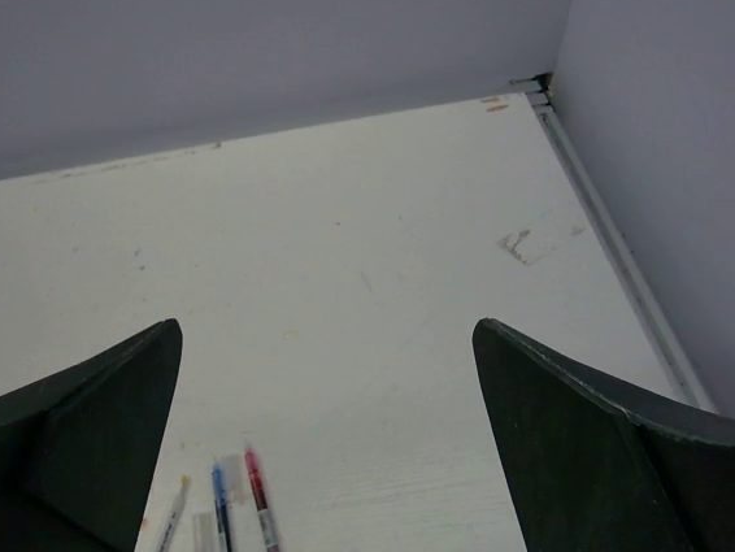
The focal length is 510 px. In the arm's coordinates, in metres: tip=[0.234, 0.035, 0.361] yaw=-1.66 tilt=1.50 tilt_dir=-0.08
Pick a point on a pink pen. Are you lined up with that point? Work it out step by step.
Pink pen: pixel (265, 518)
Where the gripper would land if lowered vertically: (389, 507)
Error right in the image ~ -0.108 m
Error up in the image ~ -0.009 m
Image right, in the arm's axes = (cos(yaw), sin(yaw)) = (cos(-1.66), sin(-1.66)) = (-0.089, -0.996)
Image up, in the arm's axes = (-sin(yaw), cos(yaw)) = (0.996, -0.089)
Move = error right * image right + error up * image up = -0.108 * (-0.089, -0.996) + (-0.009) * (0.996, -0.089) = (0.001, 0.108) m
Goal = tip + move = (0.234, 0.035) + (0.001, 0.108) = (0.235, 0.143) m
Length of the move = sqrt(0.001**2 + 0.108**2) = 0.108 m
Lined up (within 0.02 m)? 0.108 >= 0.02, so no
